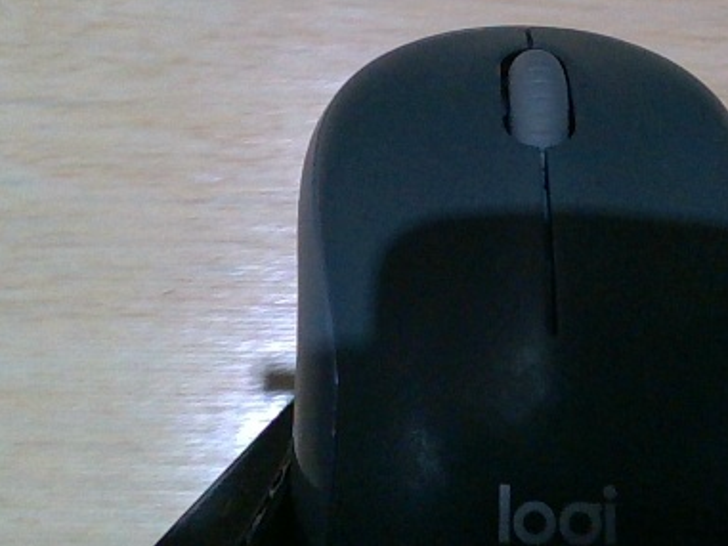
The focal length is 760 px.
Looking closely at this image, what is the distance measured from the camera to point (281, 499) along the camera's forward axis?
0.267ft

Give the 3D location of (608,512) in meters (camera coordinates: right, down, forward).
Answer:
(0.024, 0.023, 0.072)

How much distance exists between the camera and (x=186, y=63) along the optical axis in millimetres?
130

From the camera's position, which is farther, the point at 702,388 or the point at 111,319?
the point at 111,319

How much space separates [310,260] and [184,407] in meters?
0.04

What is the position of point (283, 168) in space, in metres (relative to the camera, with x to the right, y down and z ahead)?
(-0.012, -0.017, 0.123)

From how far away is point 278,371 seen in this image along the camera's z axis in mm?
113

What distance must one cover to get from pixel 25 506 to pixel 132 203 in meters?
0.04

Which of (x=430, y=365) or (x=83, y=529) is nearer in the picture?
(x=430, y=365)

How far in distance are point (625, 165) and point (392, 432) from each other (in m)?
0.04

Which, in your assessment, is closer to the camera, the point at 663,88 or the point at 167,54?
the point at 663,88

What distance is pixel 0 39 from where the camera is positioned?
133 mm

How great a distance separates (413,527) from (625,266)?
35mm

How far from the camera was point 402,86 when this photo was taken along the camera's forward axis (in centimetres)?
9.3

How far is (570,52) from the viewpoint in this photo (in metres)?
0.09

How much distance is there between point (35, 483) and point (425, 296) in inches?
2.52

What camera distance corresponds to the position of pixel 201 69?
5.09 inches

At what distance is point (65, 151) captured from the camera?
12.6 cm

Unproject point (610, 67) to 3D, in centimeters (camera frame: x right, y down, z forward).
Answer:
(3.1, -2.6, 9.1)

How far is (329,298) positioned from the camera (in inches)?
3.32

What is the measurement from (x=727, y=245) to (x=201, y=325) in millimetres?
73
